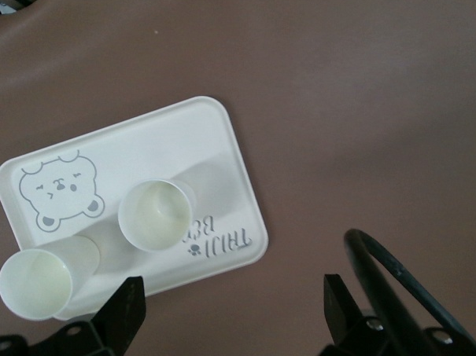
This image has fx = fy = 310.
Does aligning the hand with the tray at (182,141) involve moving right?
a. No b. Yes
Answer: a
Horizontal alignment with the white cup at (41,277) requires moving which way, left or right?
a. left b. right
Answer: a
In camera terms, does the TCP go up or down to point at the tray at (182,141)?
a. down b. up
Answer: b
How far must you still advance to be level with the tray at (182,141)?
a. 50.4 centimeters b. 10.7 centimeters c. 23.3 centimeters
Answer: c
How far forward of the tool tip is the white cup at (41,277), along the tool axis?
a. 18.5 centimeters b. 30.1 centimeters c. 11.3 centimeters
Answer: a
